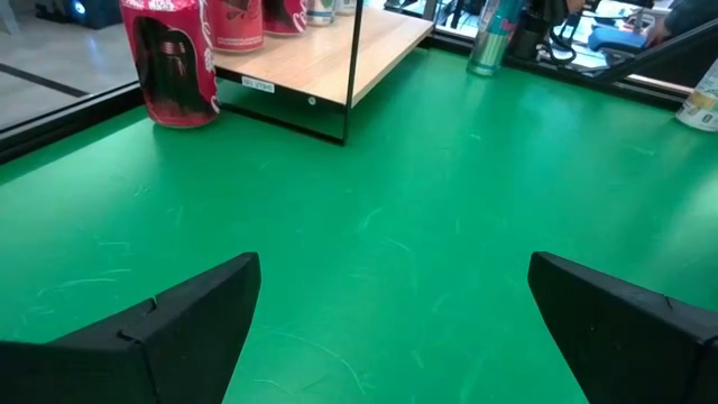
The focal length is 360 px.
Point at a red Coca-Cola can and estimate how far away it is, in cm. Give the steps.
Location: (165, 23)
Endpoints: (136, 66), (212, 55)
Apparent span = √((212 − 136)² + (66 − 55)²) = 77 px
Actual span ≈ 6.2 cm
Depth = focal length × actual span ÷ apparent span = 360 × 6.2 ÷ 77 = 29.0 cm
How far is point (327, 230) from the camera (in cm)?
27.5
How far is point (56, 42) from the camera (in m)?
2.152
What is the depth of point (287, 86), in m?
0.347
